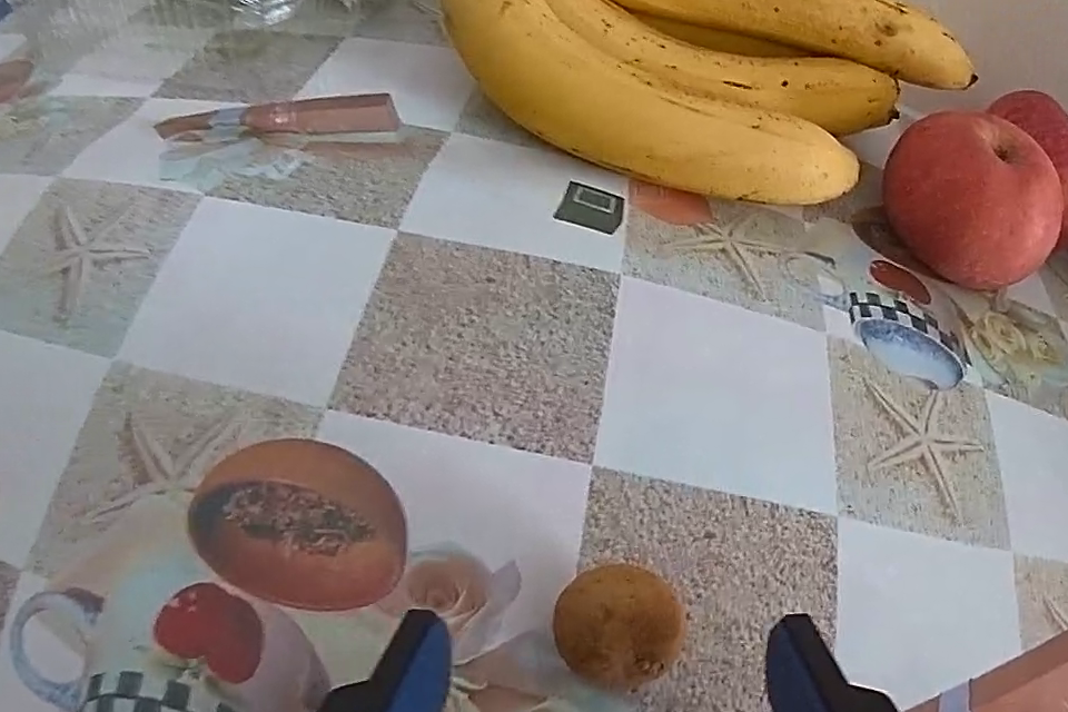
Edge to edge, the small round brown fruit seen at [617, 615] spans 2.6 centimetres.
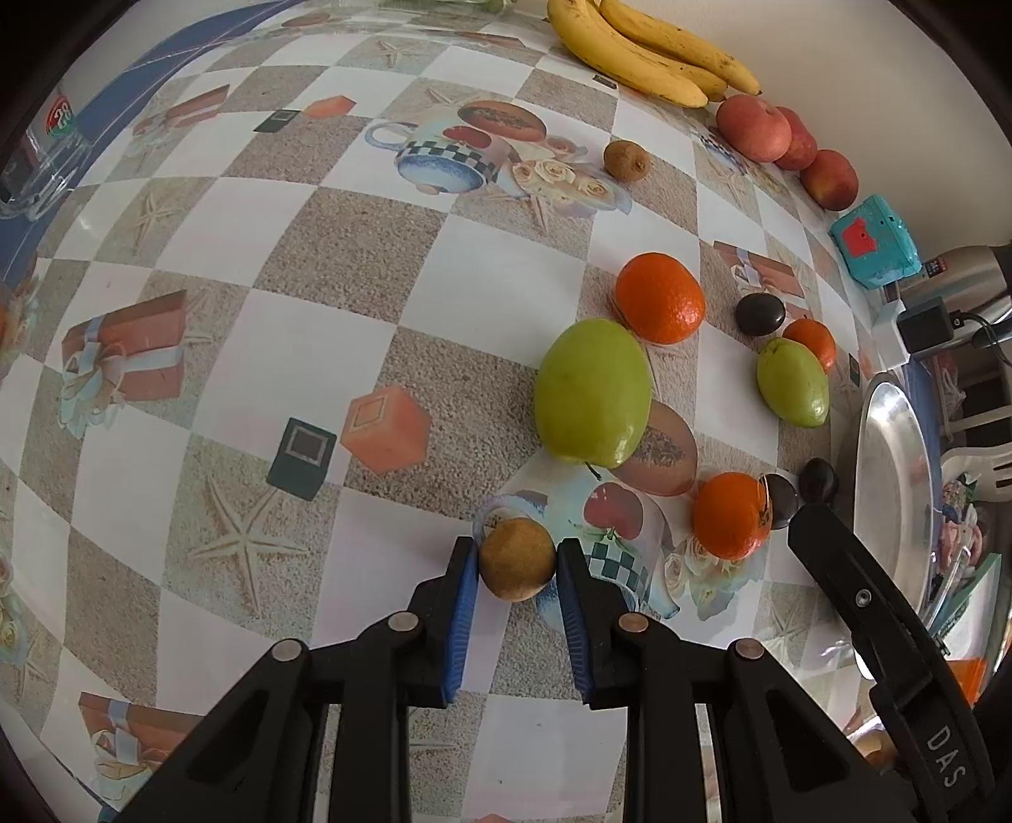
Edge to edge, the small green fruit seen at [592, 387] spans 3.7 centimetres.
